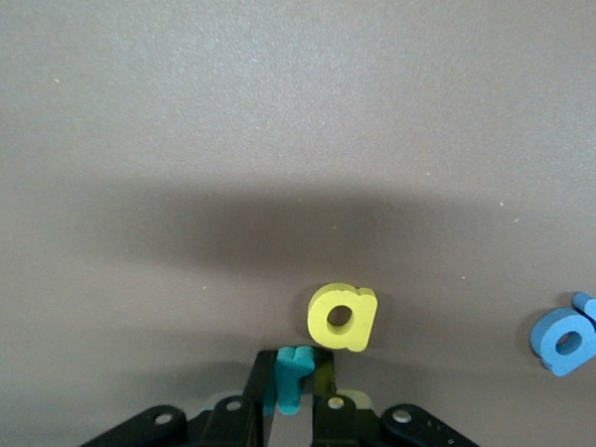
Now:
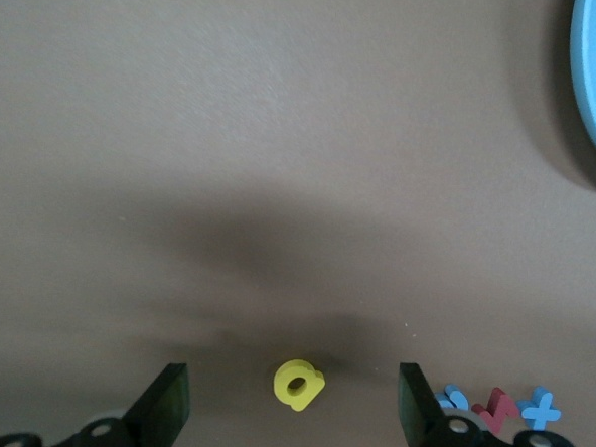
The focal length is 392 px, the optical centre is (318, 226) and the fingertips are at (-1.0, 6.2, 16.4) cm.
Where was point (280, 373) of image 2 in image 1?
[311, 306]
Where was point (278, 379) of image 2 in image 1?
[310, 315]
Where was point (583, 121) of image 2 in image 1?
out of view
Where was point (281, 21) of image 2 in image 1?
out of view
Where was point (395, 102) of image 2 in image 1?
out of view
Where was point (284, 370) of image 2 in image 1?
[314, 301]
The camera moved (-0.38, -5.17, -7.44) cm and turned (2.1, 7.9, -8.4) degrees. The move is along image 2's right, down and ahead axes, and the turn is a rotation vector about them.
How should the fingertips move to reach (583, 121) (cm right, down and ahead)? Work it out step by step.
Same point in image 1: out of view, so can't triangulate
Depth ≈ 20.6 cm
Right of the camera ≈ 14.1 cm
Down from the camera ≈ -5.6 cm
Offset = (right, down, depth) − fingertips = (14.1, -5.6, 20.6) − (-1.0, 6.2, 16.4) = (15.1, -11.8, 4.2) cm
Between the fingers? no
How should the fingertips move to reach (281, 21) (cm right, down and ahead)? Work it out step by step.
Same point in image 1: out of view, so can't triangulate
Depth ≈ 18.5 cm
Right of the camera = (x − centre x) × depth / focal length = (281 − 318) × 18.5 / 392 = -1.7 cm
Down from the camera = (y − centre y) × depth / focal length = (21 − 226) × 18.5 / 392 = -9.7 cm
Offset = (right, down, depth) − fingertips = (-1.7, -9.7, 18.5) − (-1.0, 6.2, 16.4) = (-0.7, -15.9, 2.1) cm
Between the fingers? no
